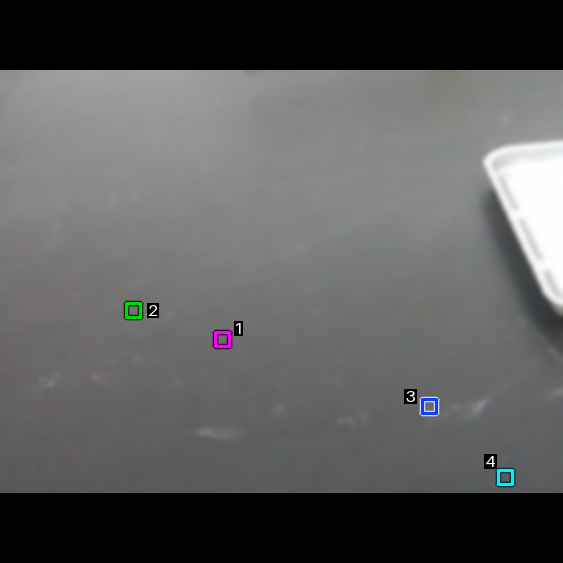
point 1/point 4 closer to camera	Point 4.
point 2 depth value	0.39 m.
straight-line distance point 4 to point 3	0.04 m.
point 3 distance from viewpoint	0.32 m.
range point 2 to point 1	0.05 m.
